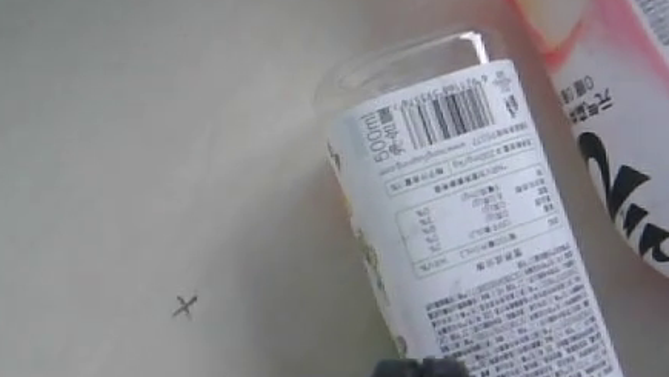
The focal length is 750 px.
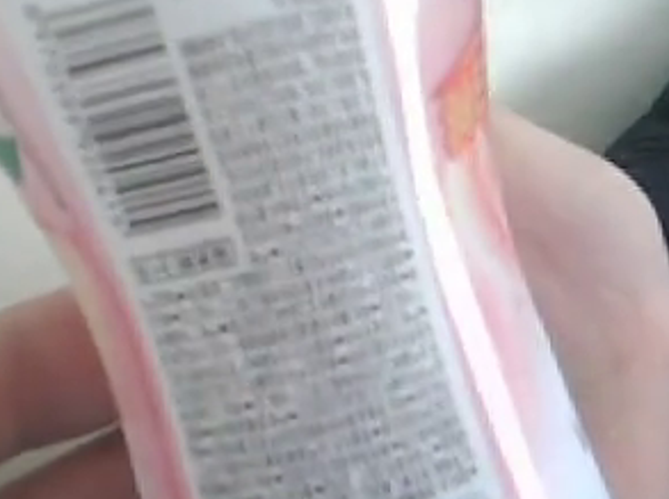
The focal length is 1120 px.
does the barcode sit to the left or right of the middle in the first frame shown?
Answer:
right
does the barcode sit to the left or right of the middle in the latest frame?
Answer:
left
